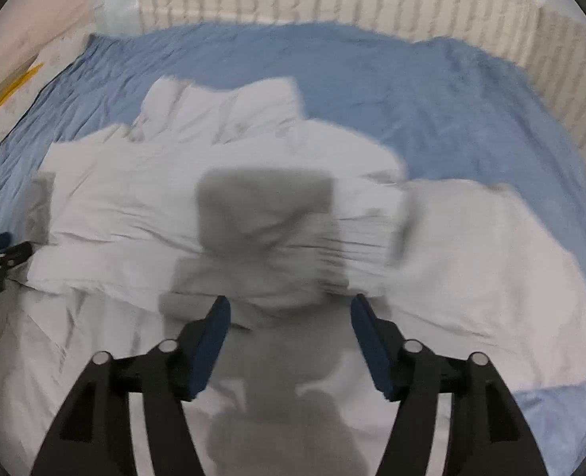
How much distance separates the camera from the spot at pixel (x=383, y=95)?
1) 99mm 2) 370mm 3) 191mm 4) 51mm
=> 2
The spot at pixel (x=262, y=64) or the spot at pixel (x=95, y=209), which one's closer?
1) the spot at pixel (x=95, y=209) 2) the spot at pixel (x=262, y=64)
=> 1
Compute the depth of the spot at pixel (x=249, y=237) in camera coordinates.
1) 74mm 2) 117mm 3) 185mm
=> 3
